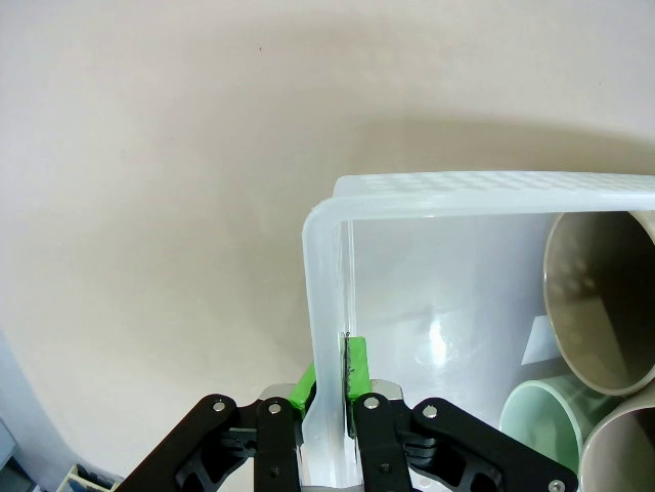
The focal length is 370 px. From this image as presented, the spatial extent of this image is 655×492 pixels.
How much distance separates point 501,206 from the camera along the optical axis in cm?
9.0

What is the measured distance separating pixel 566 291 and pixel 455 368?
82mm

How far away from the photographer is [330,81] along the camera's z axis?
16.9cm

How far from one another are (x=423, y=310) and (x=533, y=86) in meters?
0.134

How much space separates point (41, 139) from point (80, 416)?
30.2 centimetres

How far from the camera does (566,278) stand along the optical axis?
0.569ft

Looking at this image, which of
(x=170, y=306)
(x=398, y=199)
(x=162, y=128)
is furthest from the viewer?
(x=170, y=306)

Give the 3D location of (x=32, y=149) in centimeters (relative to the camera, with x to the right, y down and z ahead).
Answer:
(-21.5, -7.4, 20.2)

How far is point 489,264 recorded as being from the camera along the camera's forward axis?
0.608ft

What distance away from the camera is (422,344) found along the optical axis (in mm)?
209

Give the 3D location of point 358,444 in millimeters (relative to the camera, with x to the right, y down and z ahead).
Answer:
(8, 49, 86)

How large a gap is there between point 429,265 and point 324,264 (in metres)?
0.104

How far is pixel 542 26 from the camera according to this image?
0.461 feet

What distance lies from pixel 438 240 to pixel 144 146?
0.566ft

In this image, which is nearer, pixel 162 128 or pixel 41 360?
pixel 162 128

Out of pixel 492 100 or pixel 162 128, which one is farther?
pixel 162 128

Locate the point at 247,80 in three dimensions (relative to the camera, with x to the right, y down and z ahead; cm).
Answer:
(-4.1, -8.7, 17.3)

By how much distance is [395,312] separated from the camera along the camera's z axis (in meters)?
0.203

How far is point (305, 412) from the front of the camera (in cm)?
10.9

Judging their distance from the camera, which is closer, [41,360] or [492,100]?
[492,100]

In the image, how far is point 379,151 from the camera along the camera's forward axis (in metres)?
0.180

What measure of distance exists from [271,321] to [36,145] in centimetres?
21.4

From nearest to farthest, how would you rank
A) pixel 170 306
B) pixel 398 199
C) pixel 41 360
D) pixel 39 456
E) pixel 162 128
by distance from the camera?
pixel 398 199
pixel 162 128
pixel 170 306
pixel 41 360
pixel 39 456
